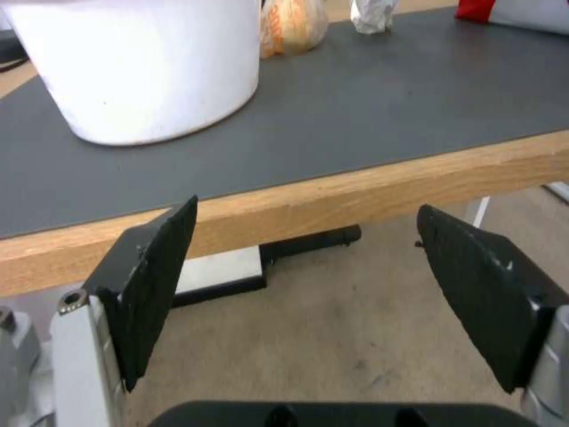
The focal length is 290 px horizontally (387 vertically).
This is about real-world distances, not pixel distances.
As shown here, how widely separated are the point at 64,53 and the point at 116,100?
36 mm

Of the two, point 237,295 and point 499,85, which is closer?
point 499,85

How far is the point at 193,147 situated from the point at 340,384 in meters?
0.92

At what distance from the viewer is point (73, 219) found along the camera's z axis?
17.8 centimetres

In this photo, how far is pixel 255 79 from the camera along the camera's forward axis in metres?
0.29

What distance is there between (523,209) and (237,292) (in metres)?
1.44

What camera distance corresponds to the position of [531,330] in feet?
0.25

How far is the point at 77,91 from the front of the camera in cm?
21.3

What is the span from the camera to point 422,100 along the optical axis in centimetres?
26.4

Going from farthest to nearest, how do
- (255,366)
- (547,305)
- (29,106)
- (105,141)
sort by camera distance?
(255,366), (29,106), (105,141), (547,305)

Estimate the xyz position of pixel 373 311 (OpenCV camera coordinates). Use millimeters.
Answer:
(357, 286, 1147)

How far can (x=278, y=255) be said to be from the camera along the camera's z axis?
4.399ft

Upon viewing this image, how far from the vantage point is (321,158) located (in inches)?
8.20

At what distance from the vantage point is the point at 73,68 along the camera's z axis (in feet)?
0.66

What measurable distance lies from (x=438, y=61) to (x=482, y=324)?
31.3 cm

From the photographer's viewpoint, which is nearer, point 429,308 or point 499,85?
point 499,85

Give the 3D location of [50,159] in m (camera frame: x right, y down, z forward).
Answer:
(-0.192, -0.034, 0.234)

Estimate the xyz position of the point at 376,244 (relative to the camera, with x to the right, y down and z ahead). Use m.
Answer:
(0.438, 0.104, 1.373)

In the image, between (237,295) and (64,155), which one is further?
(237,295)

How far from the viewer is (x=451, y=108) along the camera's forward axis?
0.815ft

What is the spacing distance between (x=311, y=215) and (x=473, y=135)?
0.446ft

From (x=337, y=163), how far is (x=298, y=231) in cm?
4.8

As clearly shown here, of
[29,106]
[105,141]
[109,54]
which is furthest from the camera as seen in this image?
[29,106]
